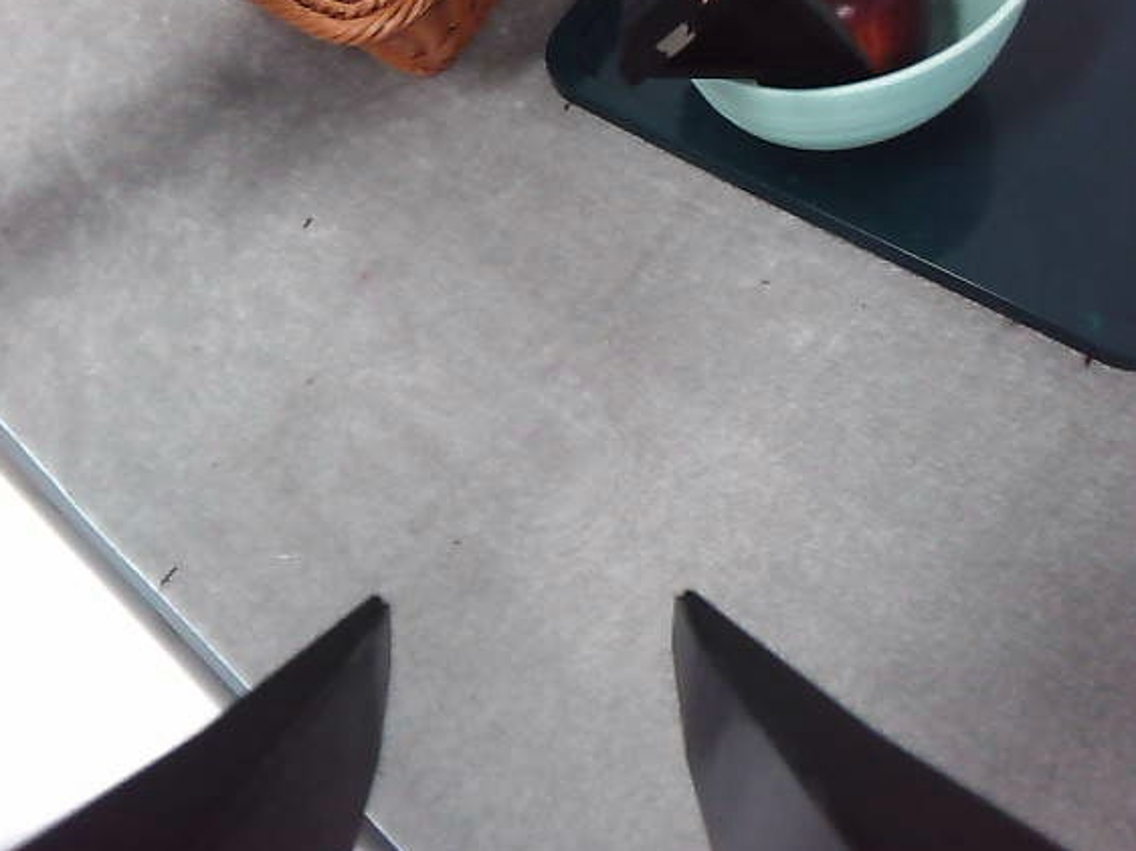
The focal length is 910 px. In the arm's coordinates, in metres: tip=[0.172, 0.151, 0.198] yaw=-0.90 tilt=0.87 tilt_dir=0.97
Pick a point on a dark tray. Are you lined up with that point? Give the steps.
Dark tray: pixel (1017, 201)
Spot straight below the gripper: (716, 751)
Gap right in the picture ≈ 0.115 m
Gap up in the picture ≈ 0.171 m
Picture right, in the arm's axes = (cos(yaw), sin(yaw)) = (cos(-0.90), sin(-0.90)) = (0.622, -0.783)
Picture up, in the arm's axes = (-sin(yaw), cos(yaw)) = (0.783, 0.622)
Move = gap right × picture right + gap up × picture up = 0.115 × (0.622, -0.783) + 0.171 × (0.783, 0.622) = (0.205, 0.016) m
Goal = tip + move = (0.172, 0.151) + (0.205, 0.016) = (0.377, 0.167) m
Distance to move = √(0.205² + 0.016²) = 0.206 m
Lined up (within 0.02 m)? 0.206 ≥ 0.02, so no
